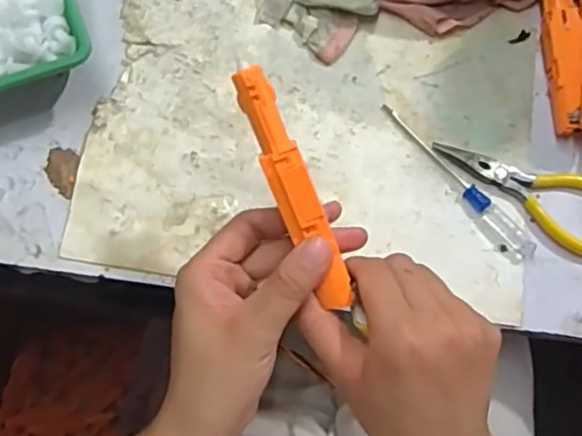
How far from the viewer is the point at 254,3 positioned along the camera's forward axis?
0.408 meters

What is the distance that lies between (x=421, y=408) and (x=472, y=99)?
21.2 cm

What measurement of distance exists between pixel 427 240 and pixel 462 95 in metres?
0.101

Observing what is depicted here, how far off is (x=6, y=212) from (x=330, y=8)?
0.239 metres

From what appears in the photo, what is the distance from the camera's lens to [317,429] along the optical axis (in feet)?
1.535

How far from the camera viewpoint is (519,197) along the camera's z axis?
38.8cm

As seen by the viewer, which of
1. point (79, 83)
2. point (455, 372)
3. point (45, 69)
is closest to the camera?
point (455, 372)

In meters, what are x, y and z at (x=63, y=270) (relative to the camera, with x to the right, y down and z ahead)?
(-0.133, 0.030, 0.368)

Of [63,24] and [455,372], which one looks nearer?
[455,372]

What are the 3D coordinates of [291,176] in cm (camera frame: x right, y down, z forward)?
(0.0, -1.9, 28.6)

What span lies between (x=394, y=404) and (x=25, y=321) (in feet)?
2.738

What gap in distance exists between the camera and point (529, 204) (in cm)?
38.5

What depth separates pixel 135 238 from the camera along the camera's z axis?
0.374 m

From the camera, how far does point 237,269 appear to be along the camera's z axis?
1.021 feet

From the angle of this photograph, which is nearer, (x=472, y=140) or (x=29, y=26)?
(x=29, y=26)

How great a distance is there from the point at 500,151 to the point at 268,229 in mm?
174

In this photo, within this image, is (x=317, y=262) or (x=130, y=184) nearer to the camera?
(x=317, y=262)

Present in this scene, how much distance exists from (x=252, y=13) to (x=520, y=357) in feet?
1.025

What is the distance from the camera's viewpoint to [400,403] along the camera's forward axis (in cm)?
28.2

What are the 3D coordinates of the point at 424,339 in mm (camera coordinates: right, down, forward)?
(59, 53, 276)

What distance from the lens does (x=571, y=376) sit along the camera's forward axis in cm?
97.4

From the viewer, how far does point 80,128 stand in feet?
1.274

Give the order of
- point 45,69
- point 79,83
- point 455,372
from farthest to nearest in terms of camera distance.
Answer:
point 79,83 → point 45,69 → point 455,372
